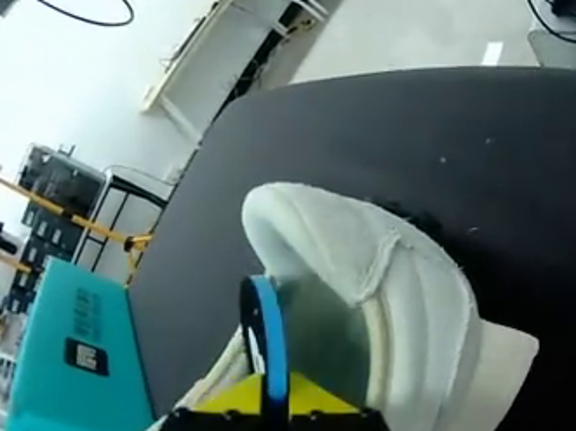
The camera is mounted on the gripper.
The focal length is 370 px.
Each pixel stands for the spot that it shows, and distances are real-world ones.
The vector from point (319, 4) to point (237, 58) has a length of 90 cm.
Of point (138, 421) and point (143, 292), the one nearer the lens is point (138, 421).
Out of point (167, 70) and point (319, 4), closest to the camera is point (167, 70).
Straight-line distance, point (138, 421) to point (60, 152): 280 cm.
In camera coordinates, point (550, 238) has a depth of 14 cm.
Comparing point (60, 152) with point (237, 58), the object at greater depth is point (237, 58).
